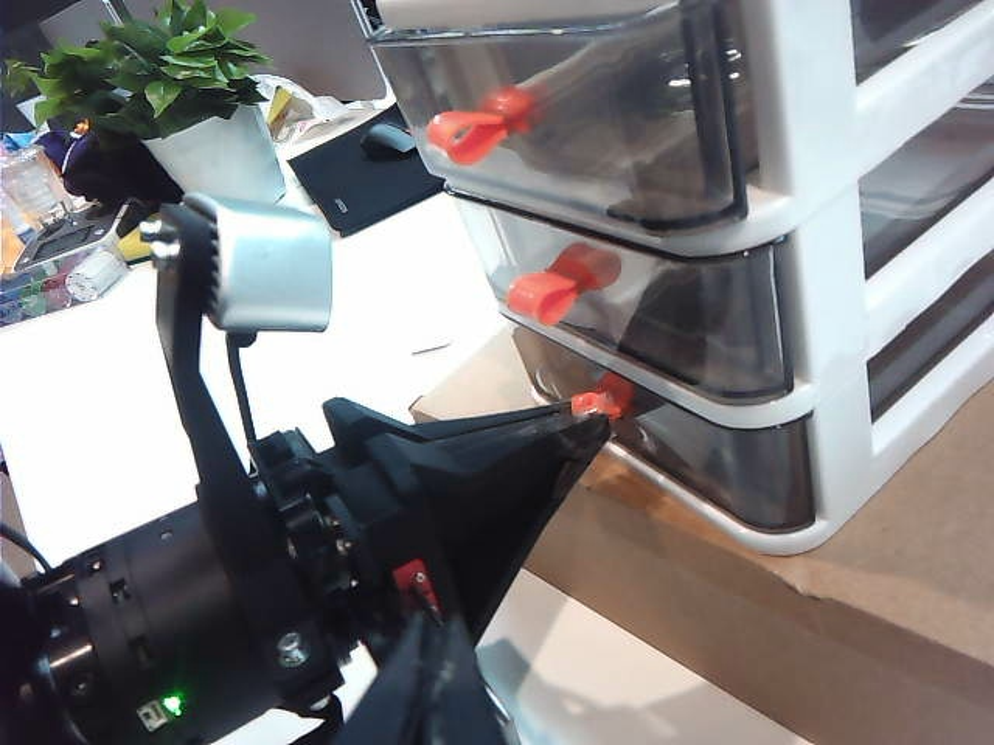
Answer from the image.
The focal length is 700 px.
Verify: TCP axis passes within 4 centimetres of the drawer seen at (x=808, y=311).
Nope
